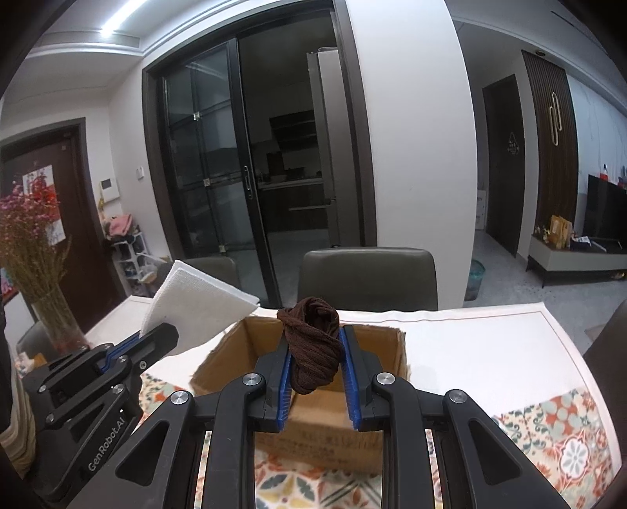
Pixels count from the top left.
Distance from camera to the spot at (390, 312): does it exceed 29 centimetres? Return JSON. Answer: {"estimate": true}
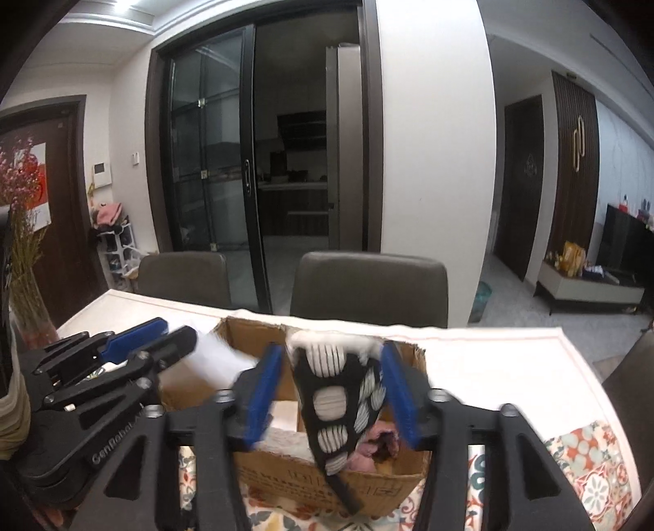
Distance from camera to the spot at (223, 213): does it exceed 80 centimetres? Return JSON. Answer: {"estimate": true}
